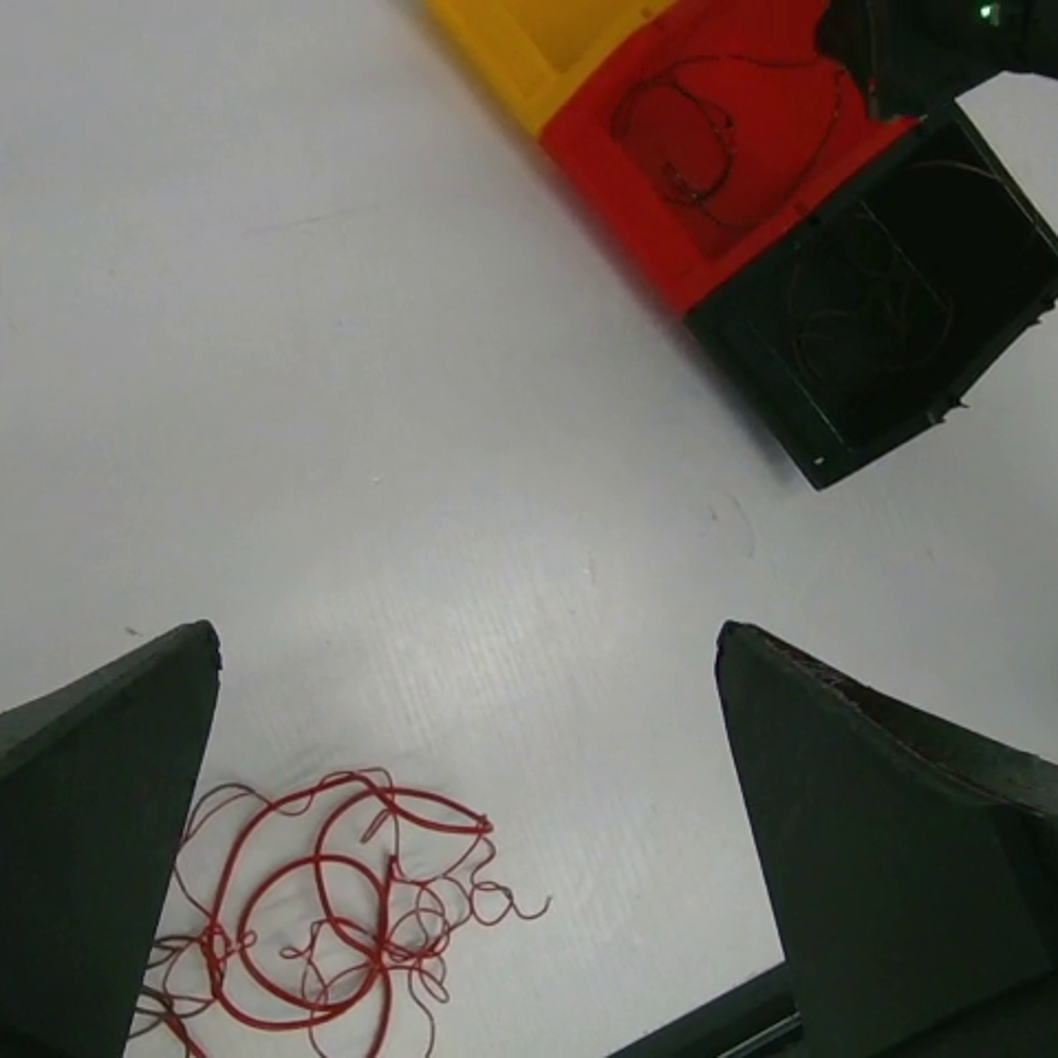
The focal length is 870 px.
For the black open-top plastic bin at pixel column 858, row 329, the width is twelve centimetres.
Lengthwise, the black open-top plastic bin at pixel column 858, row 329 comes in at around eighteen centimetres.
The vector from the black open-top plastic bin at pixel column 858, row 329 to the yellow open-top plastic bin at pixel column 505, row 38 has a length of twenty-six centimetres.
